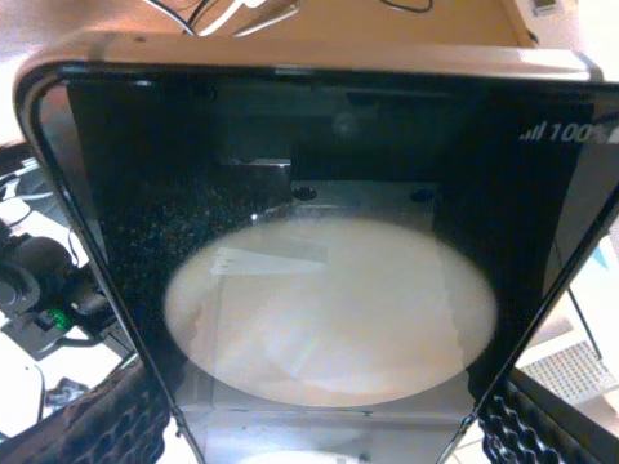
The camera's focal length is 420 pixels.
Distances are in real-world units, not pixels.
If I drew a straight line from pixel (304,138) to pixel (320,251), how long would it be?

around 2 centimetres

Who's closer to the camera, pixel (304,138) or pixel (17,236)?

pixel (304,138)

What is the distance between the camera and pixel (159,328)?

around 8 centimetres

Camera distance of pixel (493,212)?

around 6 centimetres

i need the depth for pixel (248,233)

around 7 centimetres

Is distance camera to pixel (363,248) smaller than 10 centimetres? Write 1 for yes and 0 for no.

1

